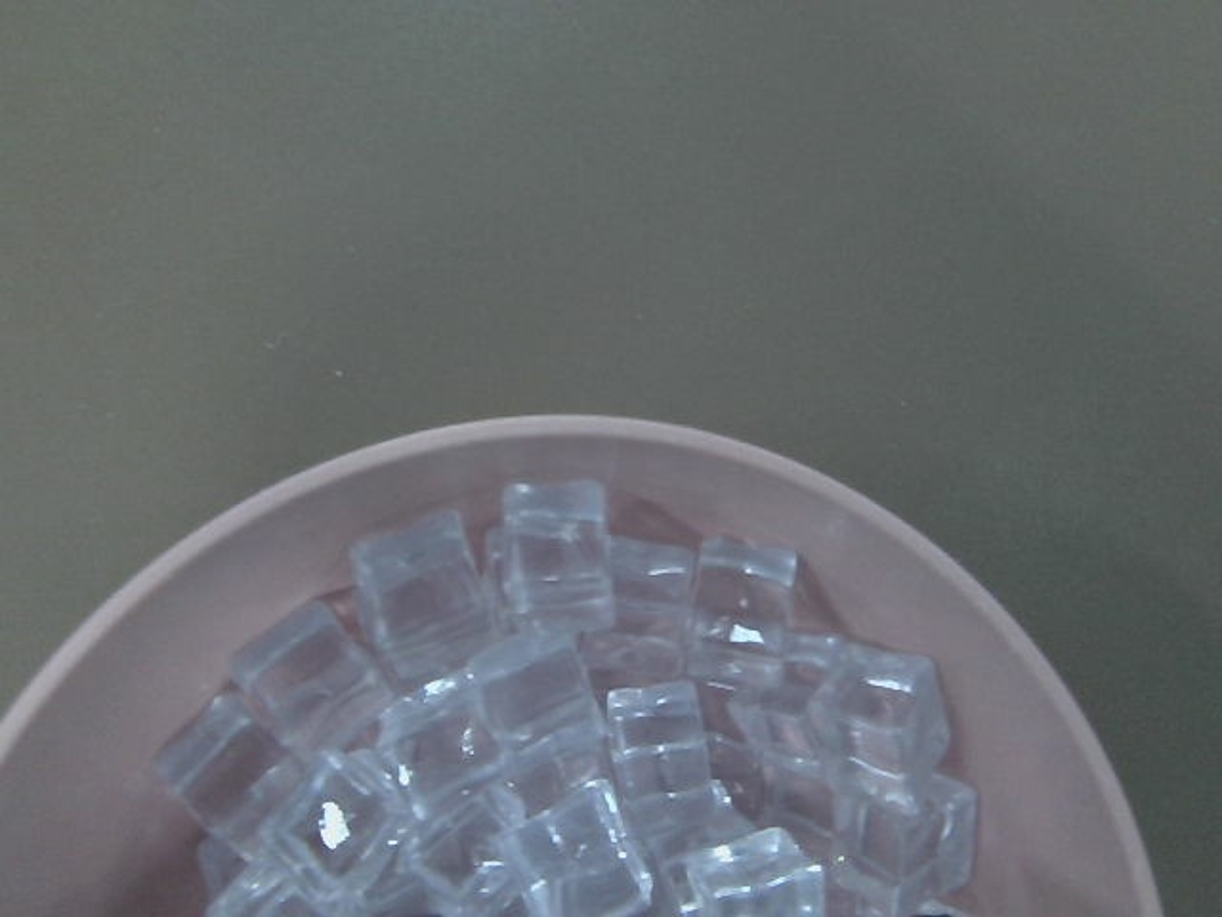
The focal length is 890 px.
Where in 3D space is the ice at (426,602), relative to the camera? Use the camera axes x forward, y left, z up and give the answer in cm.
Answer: (17.8, 3.7, -2.8)
